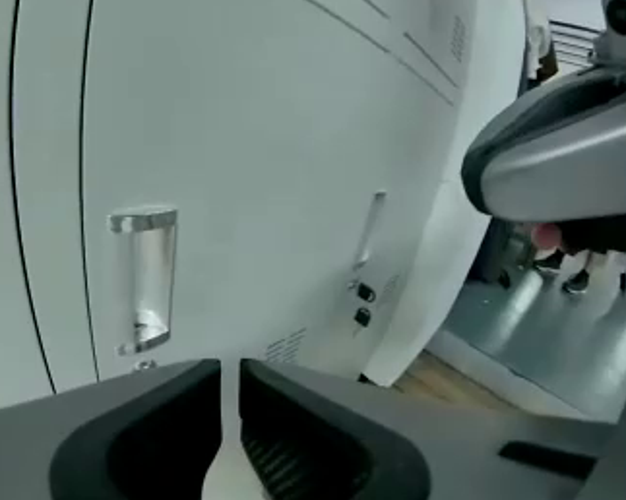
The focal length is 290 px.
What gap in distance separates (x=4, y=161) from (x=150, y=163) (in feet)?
0.252

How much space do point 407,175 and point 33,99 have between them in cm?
44.9

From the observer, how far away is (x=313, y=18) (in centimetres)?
18.5

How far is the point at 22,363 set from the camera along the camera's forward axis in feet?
0.405

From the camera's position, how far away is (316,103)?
227 mm

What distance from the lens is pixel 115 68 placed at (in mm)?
105

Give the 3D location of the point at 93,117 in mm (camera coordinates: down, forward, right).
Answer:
(-65, 108, -104)

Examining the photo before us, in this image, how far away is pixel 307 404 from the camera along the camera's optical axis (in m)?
0.075

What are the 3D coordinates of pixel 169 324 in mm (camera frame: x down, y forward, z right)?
(61, 208, -109)

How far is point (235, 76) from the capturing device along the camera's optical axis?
16.0 centimetres

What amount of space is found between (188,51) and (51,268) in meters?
0.146

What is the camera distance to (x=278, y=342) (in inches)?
14.06

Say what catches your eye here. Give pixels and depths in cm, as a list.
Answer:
- recessed chrome handle [140, 281]: 17.1 cm

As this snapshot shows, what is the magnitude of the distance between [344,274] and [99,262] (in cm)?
31.3

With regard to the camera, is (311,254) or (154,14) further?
(311,254)

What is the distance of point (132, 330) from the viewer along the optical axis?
182 mm

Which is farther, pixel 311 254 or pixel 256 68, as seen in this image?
pixel 311 254

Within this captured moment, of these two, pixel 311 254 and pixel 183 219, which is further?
pixel 311 254
